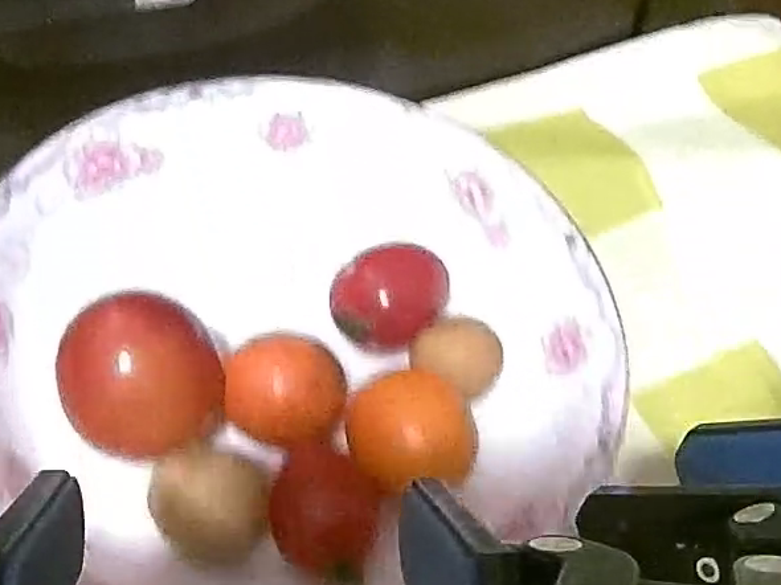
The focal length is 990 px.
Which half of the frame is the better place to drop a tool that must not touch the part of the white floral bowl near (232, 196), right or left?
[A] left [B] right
[B]
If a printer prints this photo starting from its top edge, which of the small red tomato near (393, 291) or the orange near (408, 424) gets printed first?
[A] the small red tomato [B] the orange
[A]
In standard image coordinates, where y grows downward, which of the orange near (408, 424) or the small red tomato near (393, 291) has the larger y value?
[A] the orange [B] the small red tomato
[A]
